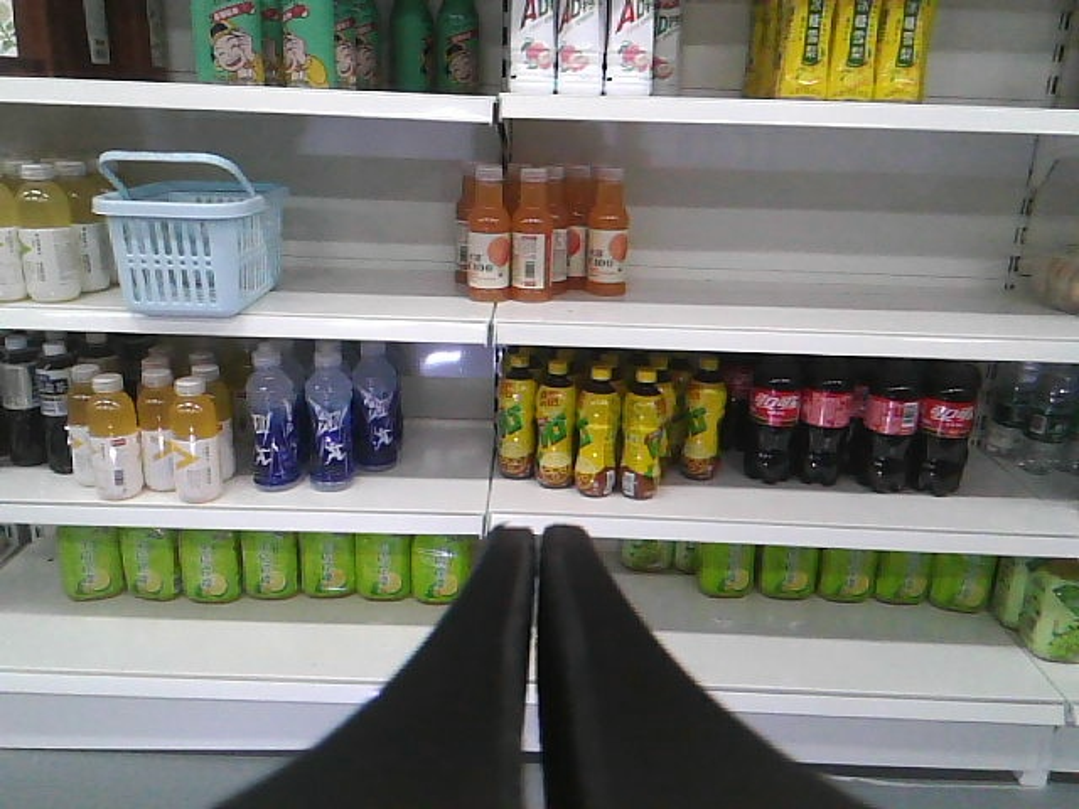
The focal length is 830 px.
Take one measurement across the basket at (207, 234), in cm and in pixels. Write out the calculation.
True size: about 24.8 cm
Endpoints: (111, 232), (281, 237)
Apparent size = sqrt((281 - 111)^2 + (237 - 232)^2) = 170 px
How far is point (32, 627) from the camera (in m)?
1.367
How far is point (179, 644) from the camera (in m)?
1.342
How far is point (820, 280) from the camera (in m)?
1.293
